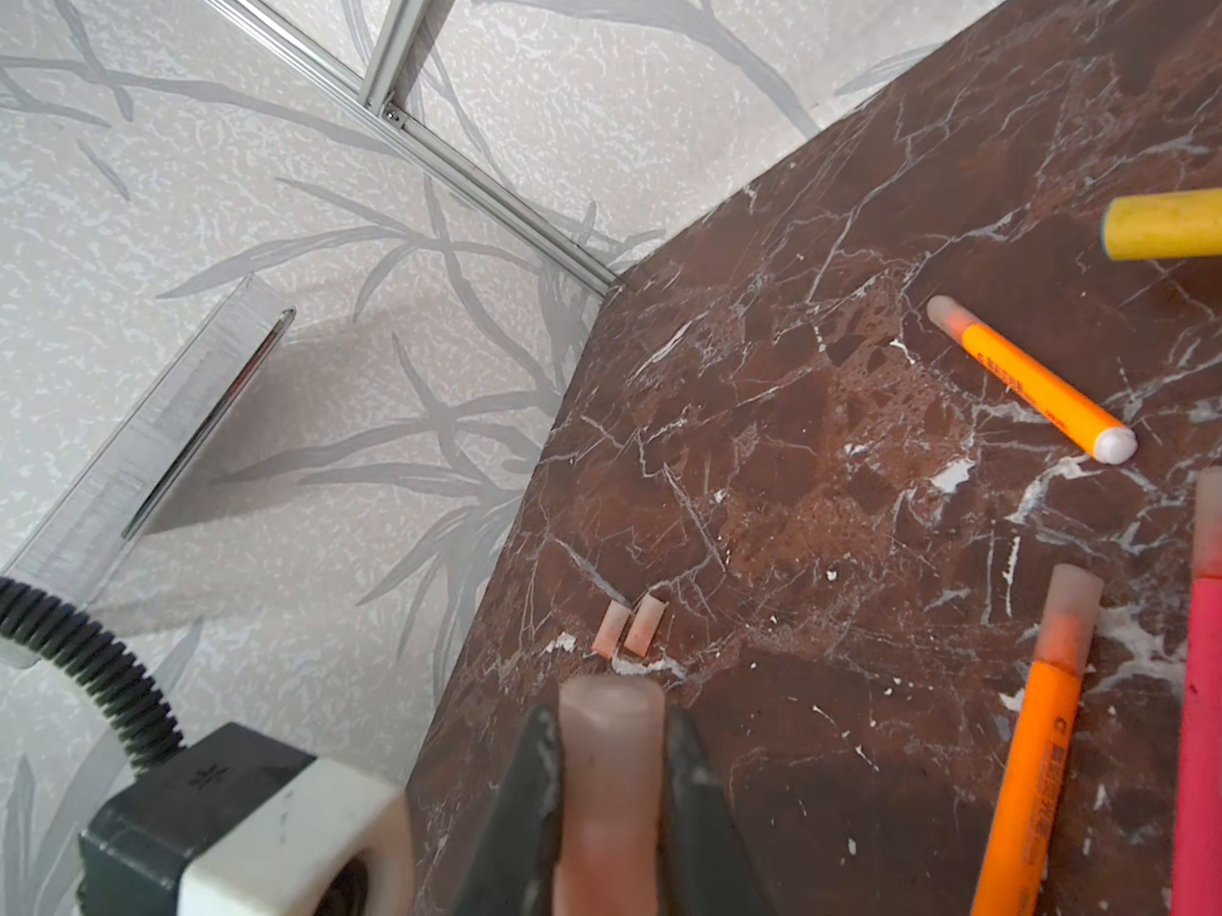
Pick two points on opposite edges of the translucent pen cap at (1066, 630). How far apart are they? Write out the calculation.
Actual size ~ 3.4 cm
Opposite edges: (1058, 666), (1080, 569)
Size in the image = sqrt((1080 - 1058)**2 + (666 - 569)**2) = 99 px
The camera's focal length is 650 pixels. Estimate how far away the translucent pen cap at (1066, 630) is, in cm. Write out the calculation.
Distance from the camera = focal length * actual size / size in the image = 650 * 3.4 / 99 = 22.3 cm
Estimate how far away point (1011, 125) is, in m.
0.41
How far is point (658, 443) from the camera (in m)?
0.57
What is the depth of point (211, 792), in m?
0.11
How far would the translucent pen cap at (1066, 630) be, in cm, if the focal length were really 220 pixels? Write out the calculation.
Distance from the camera = focal length * actual size / size in the image = 220 * 3.4 / 99 = 7.6 cm
